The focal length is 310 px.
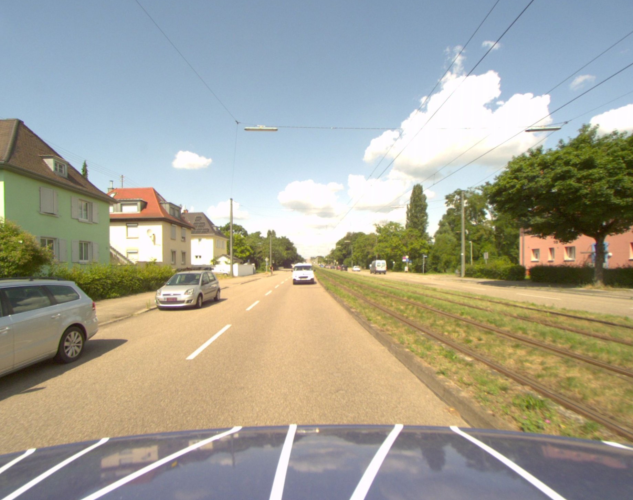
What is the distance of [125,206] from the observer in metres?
34.7

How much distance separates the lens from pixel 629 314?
36.9 feet

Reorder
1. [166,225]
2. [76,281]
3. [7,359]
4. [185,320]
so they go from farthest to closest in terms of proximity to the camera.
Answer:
[166,225]
[76,281]
[185,320]
[7,359]

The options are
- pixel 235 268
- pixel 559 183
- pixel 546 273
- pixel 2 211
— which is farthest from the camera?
pixel 235 268

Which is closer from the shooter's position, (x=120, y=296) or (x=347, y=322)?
(x=347, y=322)

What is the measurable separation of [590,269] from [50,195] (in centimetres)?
3570

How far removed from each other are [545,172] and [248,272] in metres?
43.4

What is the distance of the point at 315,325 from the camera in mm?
8504

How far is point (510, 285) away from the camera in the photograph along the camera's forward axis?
2516cm

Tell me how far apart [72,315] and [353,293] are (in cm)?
1300

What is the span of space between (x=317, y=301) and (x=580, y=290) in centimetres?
1709

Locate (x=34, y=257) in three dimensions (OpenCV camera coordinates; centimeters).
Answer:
(-997, 27, 1032)

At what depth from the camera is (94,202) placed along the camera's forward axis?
22.4m

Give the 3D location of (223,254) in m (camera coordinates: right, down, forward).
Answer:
(-17.89, 0.87, 58.18)

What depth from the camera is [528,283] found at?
26.7 metres

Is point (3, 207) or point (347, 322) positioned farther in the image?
point (3, 207)

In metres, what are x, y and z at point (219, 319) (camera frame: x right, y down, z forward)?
(-3.17, 2.27, 9.82)

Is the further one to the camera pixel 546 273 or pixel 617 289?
pixel 546 273

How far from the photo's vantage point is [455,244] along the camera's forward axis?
61.5 m

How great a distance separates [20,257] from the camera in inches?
385

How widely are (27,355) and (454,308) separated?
10.9 m

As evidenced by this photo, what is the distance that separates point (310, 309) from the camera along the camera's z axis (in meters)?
11.5

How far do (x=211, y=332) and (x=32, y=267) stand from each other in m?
7.94
